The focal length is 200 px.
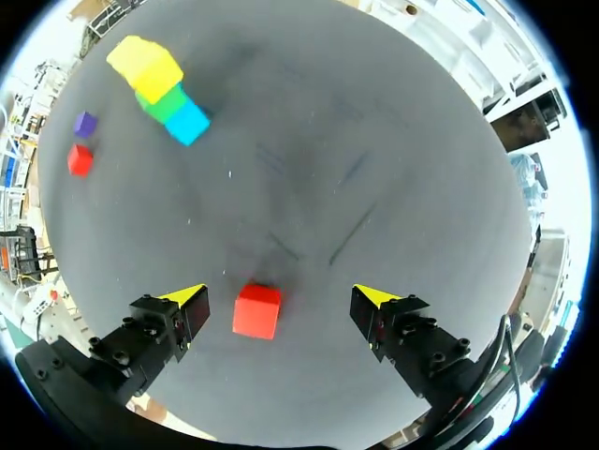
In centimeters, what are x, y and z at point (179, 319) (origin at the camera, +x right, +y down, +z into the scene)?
(-4.5, 4.3, 6.7)

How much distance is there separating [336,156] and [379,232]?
7.4 cm

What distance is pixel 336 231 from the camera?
0.507ft

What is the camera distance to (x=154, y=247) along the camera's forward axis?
157mm

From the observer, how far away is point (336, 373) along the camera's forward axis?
152 millimetres

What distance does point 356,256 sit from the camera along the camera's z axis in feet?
0.505

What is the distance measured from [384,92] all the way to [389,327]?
0.678 feet

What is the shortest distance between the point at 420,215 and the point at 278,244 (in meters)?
0.134

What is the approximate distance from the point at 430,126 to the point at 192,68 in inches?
10.84

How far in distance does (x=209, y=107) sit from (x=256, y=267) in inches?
6.10

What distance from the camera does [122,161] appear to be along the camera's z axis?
16.0 cm

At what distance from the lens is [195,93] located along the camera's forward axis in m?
0.160

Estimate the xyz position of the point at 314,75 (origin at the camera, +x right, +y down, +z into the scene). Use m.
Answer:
(0.029, -0.141, 0.158)

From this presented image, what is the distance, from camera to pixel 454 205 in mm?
153

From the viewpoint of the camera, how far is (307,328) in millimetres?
153

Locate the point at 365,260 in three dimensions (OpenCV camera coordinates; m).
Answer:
(0.067, 0.036, 0.154)

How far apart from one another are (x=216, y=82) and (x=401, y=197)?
0.211 metres

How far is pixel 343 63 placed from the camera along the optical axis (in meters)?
0.157
